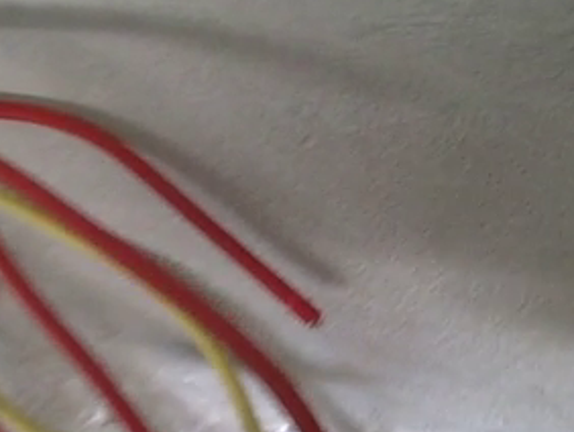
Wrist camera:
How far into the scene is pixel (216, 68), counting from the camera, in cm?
12.8 centimetres from the camera.
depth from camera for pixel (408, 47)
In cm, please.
I'd estimate 11.7 centimetres.
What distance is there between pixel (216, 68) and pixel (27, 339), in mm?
About 67 millimetres, straight-line.
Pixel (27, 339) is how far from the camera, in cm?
Its depth is about 15.5 centimetres.
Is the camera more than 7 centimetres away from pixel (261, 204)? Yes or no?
Yes.
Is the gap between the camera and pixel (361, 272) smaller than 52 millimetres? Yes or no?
No.
